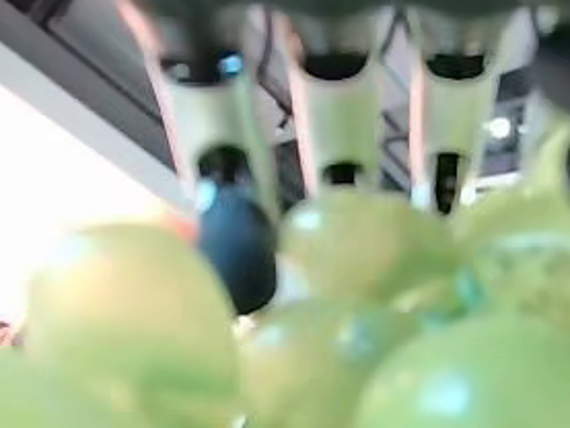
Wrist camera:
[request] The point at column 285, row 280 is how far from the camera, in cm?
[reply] Approximately 11 centimetres.
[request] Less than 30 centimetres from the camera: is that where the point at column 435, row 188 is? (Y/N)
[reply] Y.
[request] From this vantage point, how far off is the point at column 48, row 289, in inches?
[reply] Roughly 3 inches.
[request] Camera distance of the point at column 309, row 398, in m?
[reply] Looks like 0.09 metres.
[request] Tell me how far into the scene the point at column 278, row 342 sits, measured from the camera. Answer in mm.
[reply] It's roughly 95 millimetres from the lens.
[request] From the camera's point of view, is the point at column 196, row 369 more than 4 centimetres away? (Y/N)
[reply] Y.
